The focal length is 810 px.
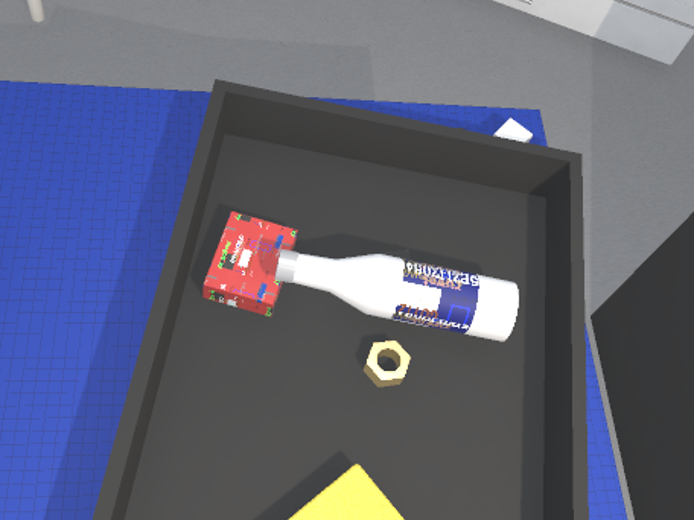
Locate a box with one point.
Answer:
(248, 263)

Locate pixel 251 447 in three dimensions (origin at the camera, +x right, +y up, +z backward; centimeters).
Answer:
(-8.7, -17.2, -73.8)

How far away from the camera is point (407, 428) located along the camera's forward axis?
768mm

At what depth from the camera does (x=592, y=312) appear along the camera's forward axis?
1612 mm

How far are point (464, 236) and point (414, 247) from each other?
0.060 meters

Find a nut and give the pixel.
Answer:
(394, 355)

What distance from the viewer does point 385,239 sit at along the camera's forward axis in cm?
86.5

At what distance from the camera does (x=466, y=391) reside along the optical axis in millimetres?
795

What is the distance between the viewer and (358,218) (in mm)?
873

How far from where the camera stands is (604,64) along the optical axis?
195.2 centimetres

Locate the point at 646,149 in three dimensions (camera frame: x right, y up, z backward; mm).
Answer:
(690, 254, -1841)

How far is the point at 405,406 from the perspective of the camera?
77.8 cm

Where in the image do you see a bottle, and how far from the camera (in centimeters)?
(410, 291), 75.3 centimeters

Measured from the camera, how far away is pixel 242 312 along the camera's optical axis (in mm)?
800
